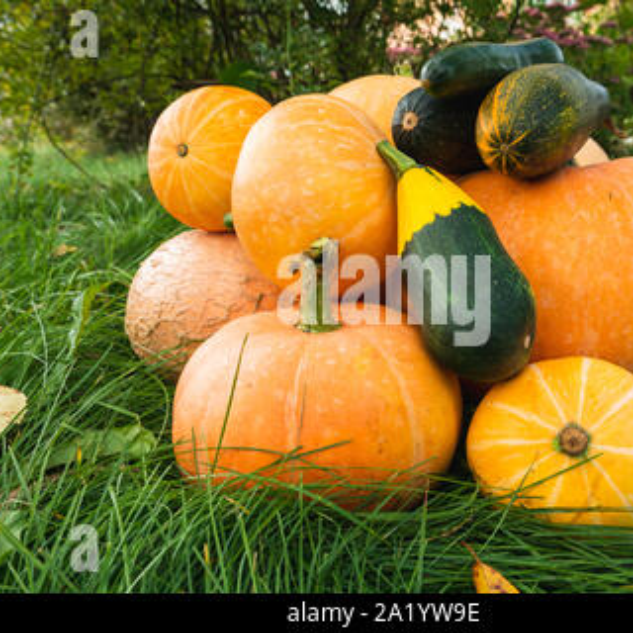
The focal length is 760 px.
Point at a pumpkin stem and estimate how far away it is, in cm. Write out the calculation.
Location: (317, 287)
Opposite edges: (315, 331), (321, 238)
Apparent size = √((321 − 315)² + (331 − 238)²) = 93 px
Physical size ≈ 9.0 cm
Depth = focal length × physical size ÷ apparent size = 760 × 9.0 ÷ 93 = 73.5 cm
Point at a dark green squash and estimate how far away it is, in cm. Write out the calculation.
Location: (483, 64)
Opposite edges: (422, 80), (558, 46)
Apparent size = √((558 − 422)² + (80 − 46)²) = 140 px
Physical size ≈ 14.6 cm
Depth = focal length × physical size ÷ apparent size = 760 × 14.6 ÷ 140 = 79.3 cm
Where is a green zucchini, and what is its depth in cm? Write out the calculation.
Location: (459, 275)
Opposite edges: (386, 141), (505, 378)
Apparent size = √((505 − 386)² + (378 − 141)²) = 265 px
Physical size ≈ 24.7 cm
Depth = focal length × physical size ÷ apparent size = 760 × 24.7 ÷ 265 = 70.8 cm
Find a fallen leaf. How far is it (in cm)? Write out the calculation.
Location: (103, 446)
Opposite edges: (48, 457), (155, 438)
Apparent size = √((155 − 48)² + (457 − 438)²) = 109 px
Physical size ≈ 10.8 cm
Depth = focal length × physical size ÷ apparent size = 760 × 10.8 ÷ 109 = 75.3 cm
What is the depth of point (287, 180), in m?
0.761
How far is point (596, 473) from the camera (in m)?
0.652
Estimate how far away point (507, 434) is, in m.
0.690
